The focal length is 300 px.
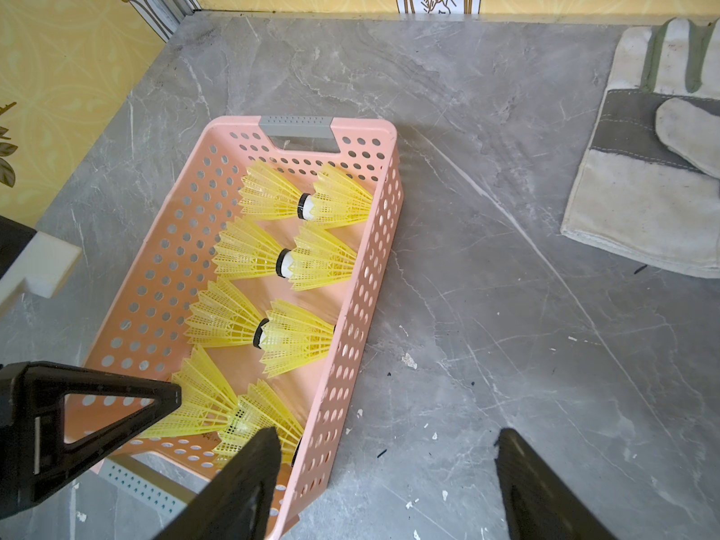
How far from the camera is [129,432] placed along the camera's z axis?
7.35 inches

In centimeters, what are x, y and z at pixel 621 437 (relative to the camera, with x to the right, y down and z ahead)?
(18.7, 11.1, 20.3)

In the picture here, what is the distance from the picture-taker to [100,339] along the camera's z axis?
0.268m

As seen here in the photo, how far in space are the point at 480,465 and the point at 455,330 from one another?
0.318 feet

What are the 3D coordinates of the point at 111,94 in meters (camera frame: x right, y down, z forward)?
(-0.430, -0.285, 0.563)

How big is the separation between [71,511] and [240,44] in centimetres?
62.0

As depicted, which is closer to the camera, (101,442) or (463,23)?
(101,442)

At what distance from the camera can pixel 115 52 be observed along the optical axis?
0.550 m

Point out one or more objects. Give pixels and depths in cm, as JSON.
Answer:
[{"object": "grey marble-patterned tabletop", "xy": [500, 327], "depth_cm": 25.2}, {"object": "soiled white-and-grey work glove", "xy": [668, 187], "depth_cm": 24.5}]

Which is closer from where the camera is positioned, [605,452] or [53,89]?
[605,452]

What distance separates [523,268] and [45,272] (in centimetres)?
33.2

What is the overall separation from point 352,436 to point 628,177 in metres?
0.325

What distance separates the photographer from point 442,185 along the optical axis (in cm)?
31.8

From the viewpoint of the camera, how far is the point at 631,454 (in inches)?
7.80

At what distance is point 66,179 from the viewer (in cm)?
54.8

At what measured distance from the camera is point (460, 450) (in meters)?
0.231

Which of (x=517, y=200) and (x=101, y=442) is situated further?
(x=517, y=200)

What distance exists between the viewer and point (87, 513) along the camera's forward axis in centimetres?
31.2
